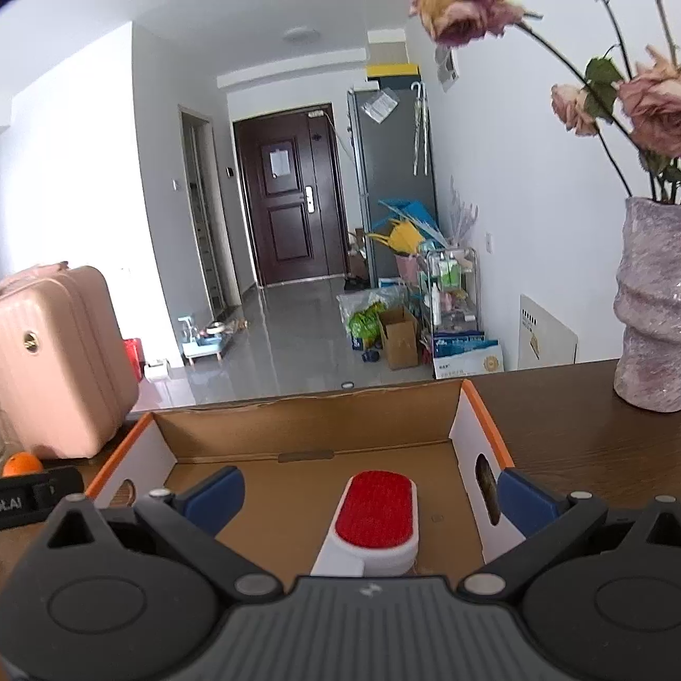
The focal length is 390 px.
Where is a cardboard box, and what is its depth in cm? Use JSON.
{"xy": [398, 325], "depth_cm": 213.9}
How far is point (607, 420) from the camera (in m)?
0.382
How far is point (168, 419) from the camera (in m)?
0.371
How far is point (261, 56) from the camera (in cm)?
290.1
